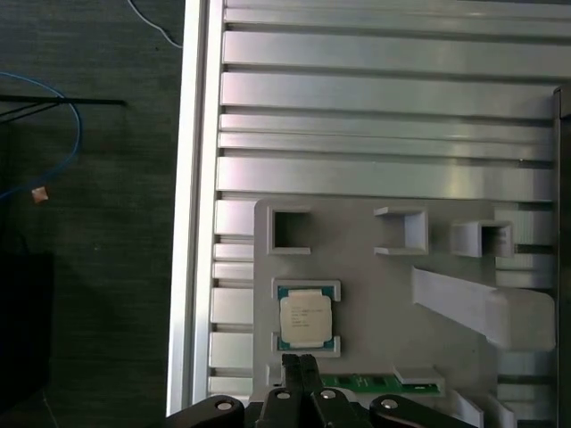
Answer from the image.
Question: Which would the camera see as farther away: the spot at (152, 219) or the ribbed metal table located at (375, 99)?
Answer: spot at (152, 219)

